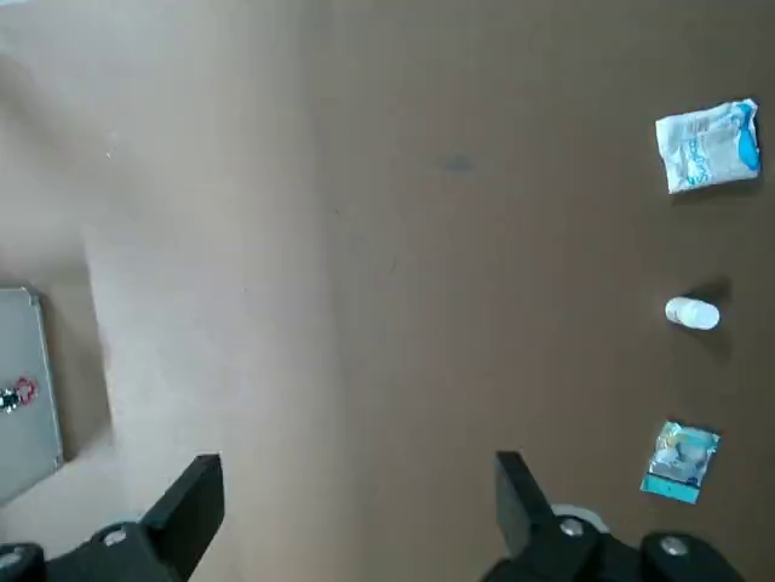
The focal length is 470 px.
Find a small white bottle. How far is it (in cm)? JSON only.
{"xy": [695, 314], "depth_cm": 53.3}
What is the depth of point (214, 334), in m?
0.608
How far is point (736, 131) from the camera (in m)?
0.543
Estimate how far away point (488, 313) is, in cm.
59.2
